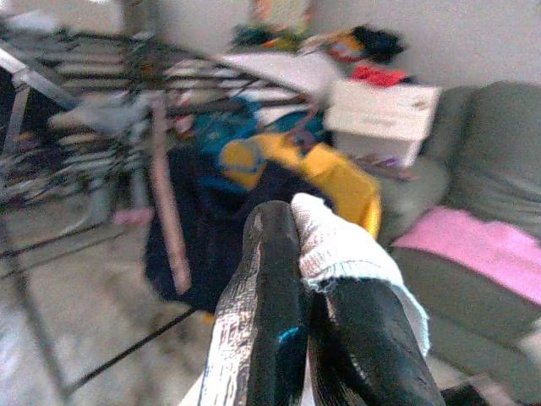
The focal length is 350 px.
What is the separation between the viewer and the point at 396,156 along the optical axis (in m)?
1.124

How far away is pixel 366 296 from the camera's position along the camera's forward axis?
2.39 inches

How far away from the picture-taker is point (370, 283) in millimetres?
64

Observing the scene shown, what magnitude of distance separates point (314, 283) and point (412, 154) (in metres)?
1.158

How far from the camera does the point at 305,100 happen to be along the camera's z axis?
0.876 m

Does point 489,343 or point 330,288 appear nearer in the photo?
point 330,288

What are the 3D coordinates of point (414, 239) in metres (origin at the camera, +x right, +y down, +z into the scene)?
(0.401, 0.105, 0.973)

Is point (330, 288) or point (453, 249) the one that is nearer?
point (330, 288)

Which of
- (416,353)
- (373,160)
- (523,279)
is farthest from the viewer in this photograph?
(373,160)

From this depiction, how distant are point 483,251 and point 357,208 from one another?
1.345 ft

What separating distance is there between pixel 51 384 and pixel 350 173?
98.4cm

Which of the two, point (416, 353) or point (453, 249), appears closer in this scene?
point (416, 353)

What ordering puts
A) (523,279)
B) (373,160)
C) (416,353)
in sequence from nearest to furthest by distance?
(416,353) → (523,279) → (373,160)

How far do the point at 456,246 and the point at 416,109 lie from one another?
0.426 meters

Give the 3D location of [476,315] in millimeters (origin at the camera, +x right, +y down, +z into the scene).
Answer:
(531, 294, 893)

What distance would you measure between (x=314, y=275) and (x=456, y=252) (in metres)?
1.009

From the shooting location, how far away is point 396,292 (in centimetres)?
6.9

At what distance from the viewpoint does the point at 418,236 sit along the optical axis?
0.982 metres

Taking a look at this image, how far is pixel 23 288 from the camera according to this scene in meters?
0.840

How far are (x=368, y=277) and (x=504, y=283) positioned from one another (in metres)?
0.994

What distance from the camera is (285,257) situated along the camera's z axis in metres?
0.066

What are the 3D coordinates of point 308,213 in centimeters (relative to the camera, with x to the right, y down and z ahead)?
(0.9, 0.3, 8.6)

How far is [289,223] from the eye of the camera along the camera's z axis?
0.264 feet
